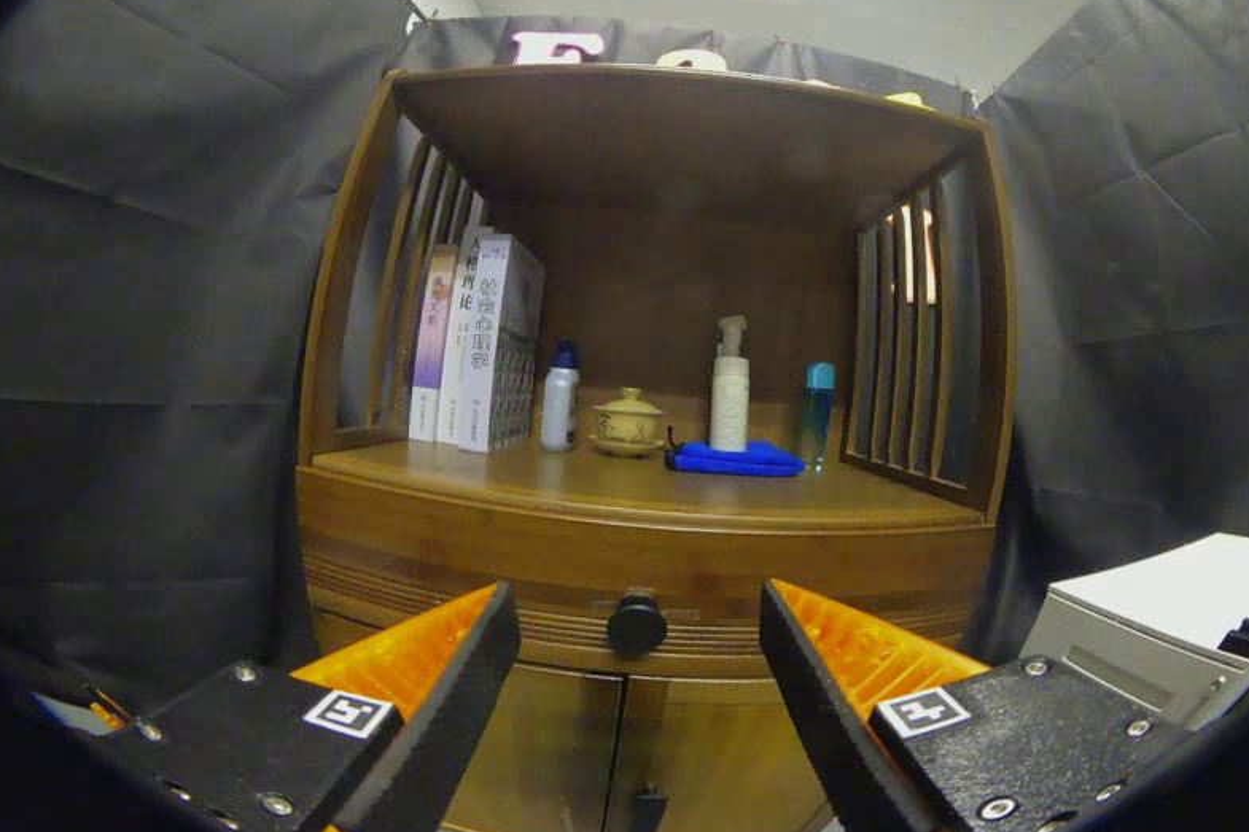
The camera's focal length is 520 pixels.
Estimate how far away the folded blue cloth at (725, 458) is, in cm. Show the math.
Actual size ≈ 14.6 cm
Opposite edges: (665, 458), (801, 458)
Size in pixels = 801 − 665 = 136 px
Distance from the camera = focal length × actual size / size in pixels = 520 × 14.6 / 136 = 55.8 cm
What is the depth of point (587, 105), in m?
0.429
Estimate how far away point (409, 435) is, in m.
0.527
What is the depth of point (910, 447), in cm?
49.1
